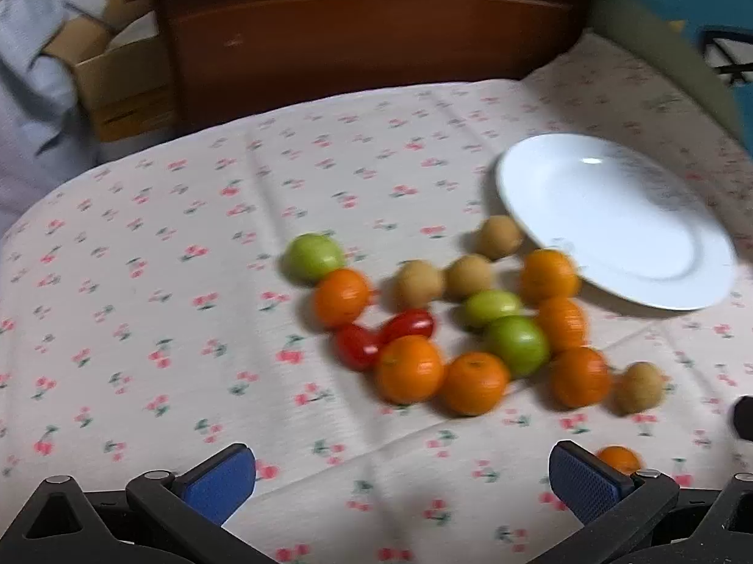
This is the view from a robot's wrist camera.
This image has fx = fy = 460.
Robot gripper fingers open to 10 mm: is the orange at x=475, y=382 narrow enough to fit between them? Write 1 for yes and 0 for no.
0

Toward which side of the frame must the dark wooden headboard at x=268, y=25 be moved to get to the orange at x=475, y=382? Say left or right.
Right

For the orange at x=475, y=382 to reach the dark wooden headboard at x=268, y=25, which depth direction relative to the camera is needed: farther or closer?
Farther

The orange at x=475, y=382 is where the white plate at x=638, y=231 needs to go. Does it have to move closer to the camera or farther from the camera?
Closer

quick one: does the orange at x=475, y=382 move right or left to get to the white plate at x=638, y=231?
Right

